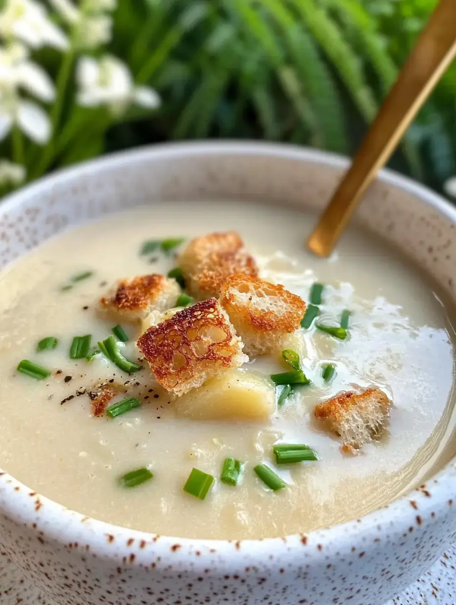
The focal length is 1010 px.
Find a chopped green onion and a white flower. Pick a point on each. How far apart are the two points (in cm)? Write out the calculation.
Chopped green onion: pixel (293, 453), depth ≈ 24.8 cm
White flower: pixel (111, 85), depth ≈ 38.0 cm
Difference in the image plane ≈ 13.3 cm
Depth difference = 38.0 - 24.8 = 13.2 cm
Total distance = sqrt(difference in the image plane^2 + depth difference^2) = sqrt(13.3^2 + 13.2^2) = 18.7 cm
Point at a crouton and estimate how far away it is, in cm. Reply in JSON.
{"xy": [191, 346], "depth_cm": 25.7}
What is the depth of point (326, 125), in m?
0.403
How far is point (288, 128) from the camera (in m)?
0.437
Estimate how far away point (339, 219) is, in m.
0.333
